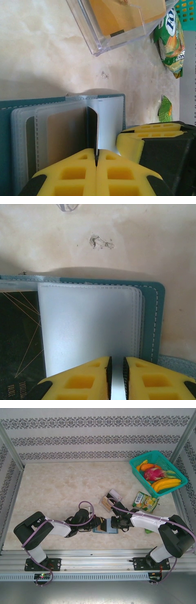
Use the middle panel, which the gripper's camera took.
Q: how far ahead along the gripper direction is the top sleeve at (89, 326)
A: The top sleeve at (89, 326): 8 mm.
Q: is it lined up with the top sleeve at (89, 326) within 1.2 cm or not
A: No
